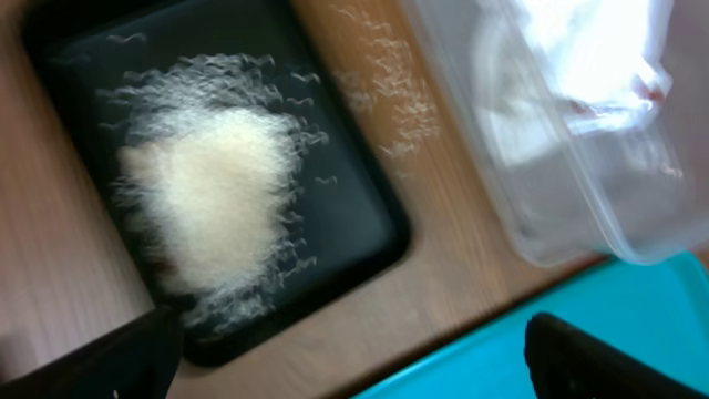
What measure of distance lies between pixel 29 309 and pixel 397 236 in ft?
0.879

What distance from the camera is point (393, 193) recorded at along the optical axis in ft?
0.979

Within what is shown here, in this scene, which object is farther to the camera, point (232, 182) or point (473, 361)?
point (473, 361)

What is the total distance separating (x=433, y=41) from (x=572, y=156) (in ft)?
0.529

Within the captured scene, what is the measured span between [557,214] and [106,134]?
0.349 m

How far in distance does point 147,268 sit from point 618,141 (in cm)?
42.1

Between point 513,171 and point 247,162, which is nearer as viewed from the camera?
point 247,162

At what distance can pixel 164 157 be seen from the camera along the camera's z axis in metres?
0.269

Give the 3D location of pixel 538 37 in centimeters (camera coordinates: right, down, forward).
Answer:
(14.7, -13.2, 28.6)

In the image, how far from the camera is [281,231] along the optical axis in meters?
0.278

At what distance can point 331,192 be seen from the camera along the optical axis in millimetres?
289

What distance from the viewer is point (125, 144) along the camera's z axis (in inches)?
10.44

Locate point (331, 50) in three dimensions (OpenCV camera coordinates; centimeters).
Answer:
(-2.0, -12.7, 30.2)

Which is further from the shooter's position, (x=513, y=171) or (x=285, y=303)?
(x=513, y=171)

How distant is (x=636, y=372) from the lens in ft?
0.206

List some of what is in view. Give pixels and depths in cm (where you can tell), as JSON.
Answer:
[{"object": "clear tub", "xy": [576, 166]}, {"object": "black tray", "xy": [366, 216], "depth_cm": 29.1}]

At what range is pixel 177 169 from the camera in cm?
27.0

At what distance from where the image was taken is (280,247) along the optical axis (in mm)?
277
